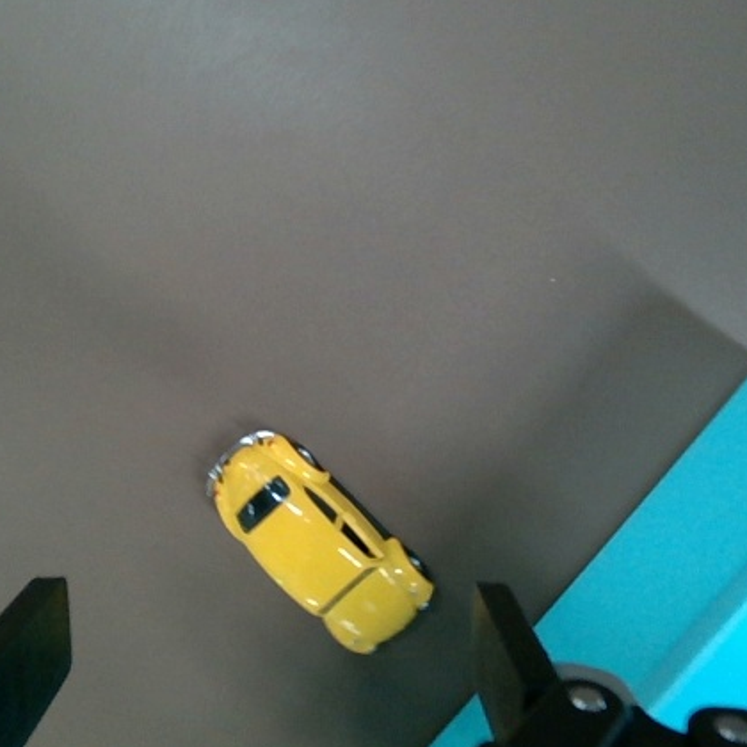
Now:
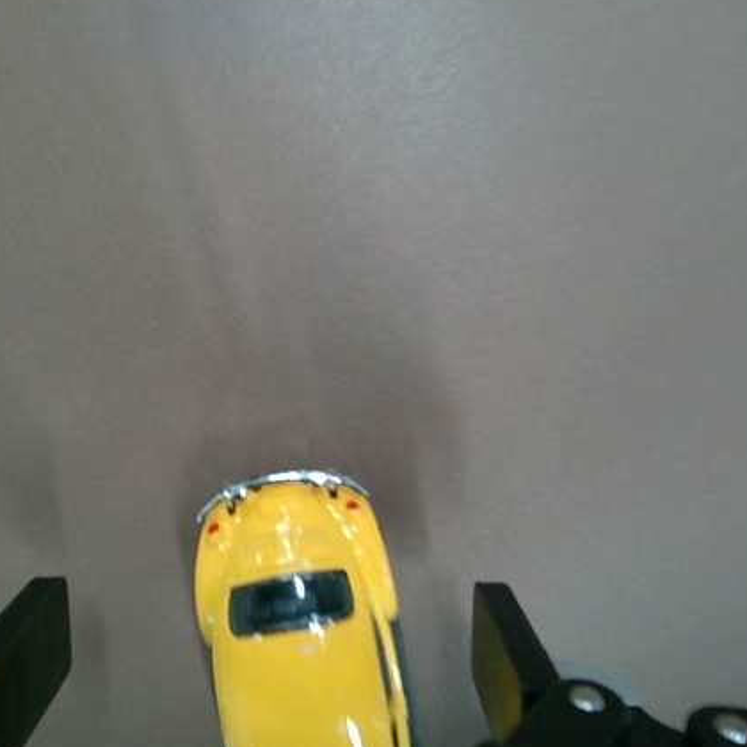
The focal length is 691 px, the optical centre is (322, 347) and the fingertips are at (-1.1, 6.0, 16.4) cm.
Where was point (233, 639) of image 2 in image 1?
[247, 535]
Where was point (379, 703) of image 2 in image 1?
[328, 525]
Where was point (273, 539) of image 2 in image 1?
[243, 482]
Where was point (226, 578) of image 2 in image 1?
[231, 511]
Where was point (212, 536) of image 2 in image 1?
[217, 497]
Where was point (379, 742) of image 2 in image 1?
[343, 541]
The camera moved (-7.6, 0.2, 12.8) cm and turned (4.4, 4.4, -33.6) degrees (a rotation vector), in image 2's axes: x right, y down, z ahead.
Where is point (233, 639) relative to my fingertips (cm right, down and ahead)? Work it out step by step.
Same point in image 1: (247, 535)
Lens distortion: small
Without the rotation = (247, 535) rotated by (-4.4, -4.4, 33.6) degrees = (83, 502)
Parallax in x = 83 - 233 = -150 px
Pixels from centre = 83 - 322 = -239 px
Depth = (focal length * move right - pixels from centre * move ahead) / parallax = (691 * (-7.6) - (-239) * 12.8) / (-150) = (-5251.6 - (-3059.2)) / (-150) = -2192.4 / (-150) = 14.6 cm
Right of the camera = (x - centre x) * depth / focal length = (233 - 322) * 14.6 / 691 = -1.9 cm
Down from the camera = (y - centre y) * depth / focal length = (639 - 347) * 14.6 / 691 = 6.2 cm
From the fingertips = (right, down, depth) - fingertips = (-1.9, 6.2, 14.6) - (-1.1, 6.0, 16.4) = (-0.8, 0.2, -1.8) cm
Would closing now pinch that exact spot? yes
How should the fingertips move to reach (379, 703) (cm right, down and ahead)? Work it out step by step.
Same point in image 1: (328, 525)
Lens distortion: small
Without the rotation = (328, 525) rotated by (-4.4, -4.4, 33.6) degrees = (159, 539)
Parallax in x = 159 - 379 = -220 px
Pixels from centre = 159 - 322 = -163 px
Depth = (focal length * move right - pixels from centre * move ahead) / parallax = (691 * (-7.6) - (-163) * 12.8) / (-220) = (-5251.6 - (-2086.4)) / (-220) = -3165.2 / (-220) = 14.4 cm
Right of the camera = (x - centre x) * depth / focal length = (379 - 322) * 14.4 / 691 = 1.2 cm
Down from the camera = (y - centre y) * depth / focal length = (703 - 347) * 14.4 / 691 = 7.4 cm
From the fingertips = (right, down, depth) - fingertips = (1.2, 7.4, 14.4) - (-1.1, 6.0, 16.4) = (2.3, 1.4, -2.0) cm
Would closing now pinch that exact spot? maybe
